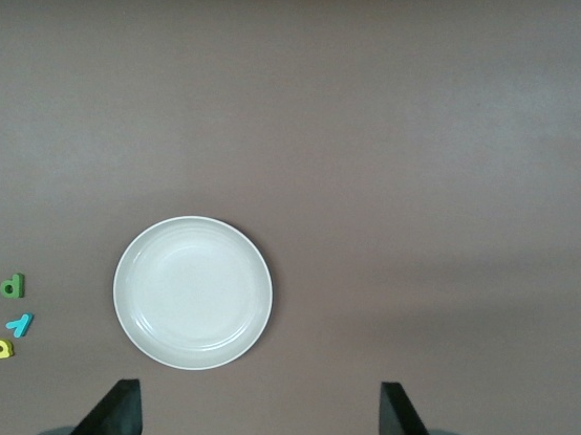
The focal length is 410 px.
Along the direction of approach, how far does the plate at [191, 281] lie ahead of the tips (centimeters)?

36.2 centimeters.

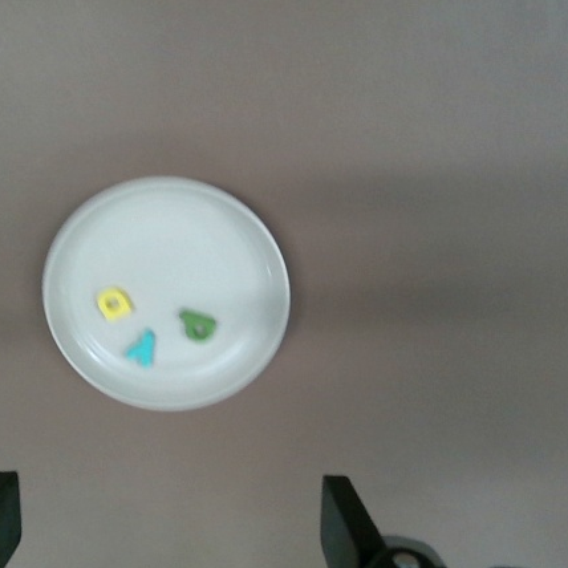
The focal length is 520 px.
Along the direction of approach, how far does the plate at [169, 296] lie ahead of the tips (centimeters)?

27.7 centimeters.

